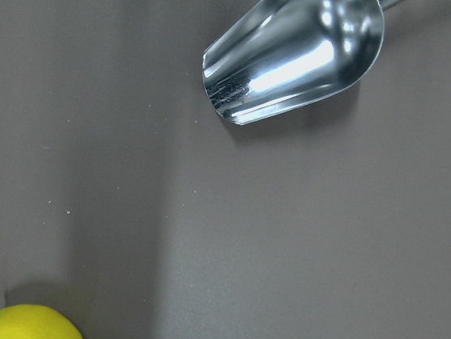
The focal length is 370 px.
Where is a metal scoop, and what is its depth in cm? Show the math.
Position in the image: (295, 56)
Opposite edges: (202, 77), (383, 19)
Apparent span = sqrt((383 - 202)**2 + (77 - 19)**2) = 190 px
Physical span ~ 14.8 cm
Depth = focal length * physical span / apparent span = 370 * 14.8 / 190 = 28.8 cm
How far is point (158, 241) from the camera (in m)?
0.34
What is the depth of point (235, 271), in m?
0.34
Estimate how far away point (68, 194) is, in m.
0.34
